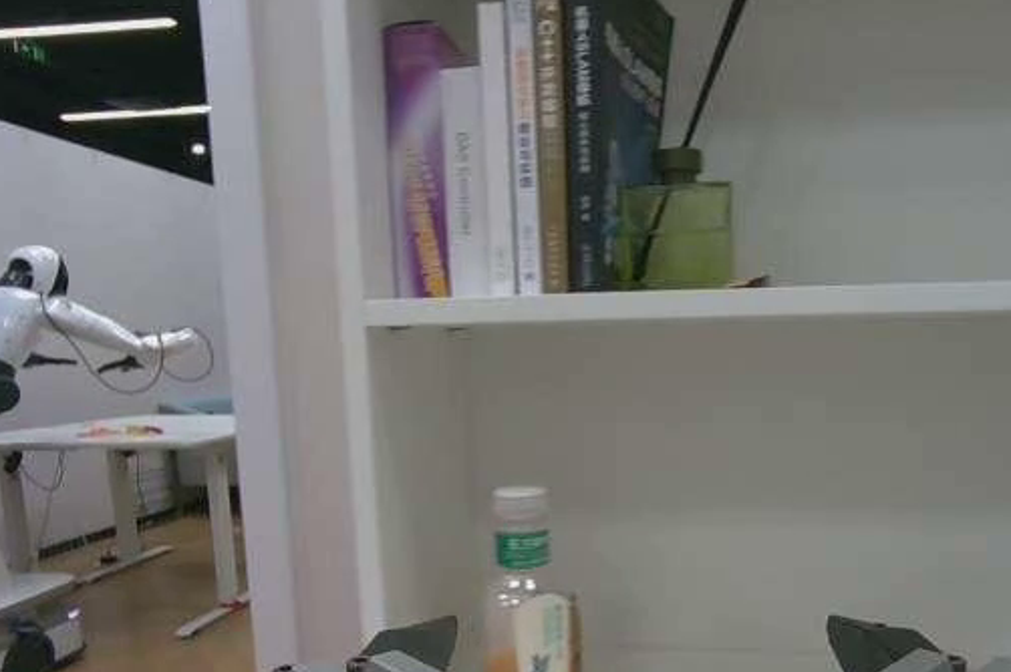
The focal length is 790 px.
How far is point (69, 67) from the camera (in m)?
6.103
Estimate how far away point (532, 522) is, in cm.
58.9
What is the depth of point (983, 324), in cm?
72.2
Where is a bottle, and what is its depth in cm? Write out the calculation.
Pixel: (522, 538)
Endpoints: (488, 589), (539, 593)
Size in pixels = √((539 − 488)² + (593 − 589)²) = 51 px
True size ≈ 3.9 cm
Depth = focal length × true size ÷ size in pixels = 790 × 3.9 ÷ 51 = 60.4 cm
